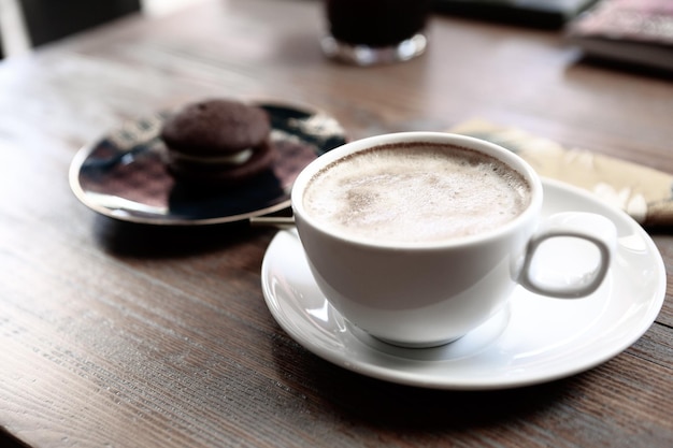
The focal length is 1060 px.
The point at [120, 239] appears at a camera distance of 50.9cm.
A straight line from the cookie on plate at [217, 143] to the white coffee cup at [433, 264] would be 18.7cm long.
In this photo, of the white coffee cup and the cookie on plate at [217, 143], the one closer to the camera is the white coffee cup.
From the lens, the dark patterned plate at [165, 200] is about 52.4cm away.
Seen from the camera, the white saucer lies at a depth of 40.0cm.
The point at [217, 179] lies at roughly 52.3cm from the camera.
From where the picture was taken, the point at [592, 304] is about 41.4cm away.
The depth at the point at [664, 356] is 40.1cm.
